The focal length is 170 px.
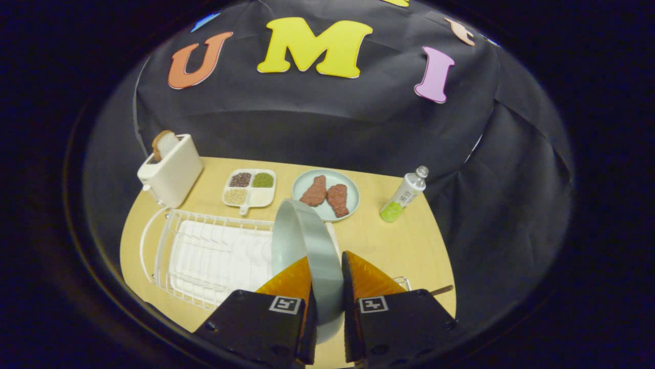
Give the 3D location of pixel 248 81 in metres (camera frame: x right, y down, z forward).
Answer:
(-0.298, -0.438, 0.402)

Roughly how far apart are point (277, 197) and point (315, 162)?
1.051 feet

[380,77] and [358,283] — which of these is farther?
[380,77]

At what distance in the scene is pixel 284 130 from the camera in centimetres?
60.0

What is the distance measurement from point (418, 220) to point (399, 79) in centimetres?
59.4

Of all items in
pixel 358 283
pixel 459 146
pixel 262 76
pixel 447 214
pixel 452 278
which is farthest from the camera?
pixel 447 214

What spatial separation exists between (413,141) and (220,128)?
2.807 ft

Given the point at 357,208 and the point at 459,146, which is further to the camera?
the point at 459,146

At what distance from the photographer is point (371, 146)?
2.242 feet

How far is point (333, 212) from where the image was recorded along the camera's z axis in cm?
46.9

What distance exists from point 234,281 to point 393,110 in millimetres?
795

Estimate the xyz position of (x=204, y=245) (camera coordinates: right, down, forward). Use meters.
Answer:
(-0.319, 0.162, 0.293)

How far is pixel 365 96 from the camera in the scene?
1.652 ft

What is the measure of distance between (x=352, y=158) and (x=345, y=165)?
57mm

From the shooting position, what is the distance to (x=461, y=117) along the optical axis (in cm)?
51.5

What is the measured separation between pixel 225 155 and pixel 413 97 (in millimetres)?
878

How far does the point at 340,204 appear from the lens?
48.2cm

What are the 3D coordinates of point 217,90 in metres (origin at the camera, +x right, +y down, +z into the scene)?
(-0.436, -0.424, 0.390)

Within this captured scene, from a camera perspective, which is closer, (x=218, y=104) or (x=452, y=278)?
(x=452, y=278)

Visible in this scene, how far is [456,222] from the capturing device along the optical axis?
2.442ft

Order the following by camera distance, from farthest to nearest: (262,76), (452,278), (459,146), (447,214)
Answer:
(447,214) → (459,146) → (262,76) → (452,278)

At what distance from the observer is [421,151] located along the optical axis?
0.69 m

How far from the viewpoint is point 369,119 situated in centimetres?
58.2
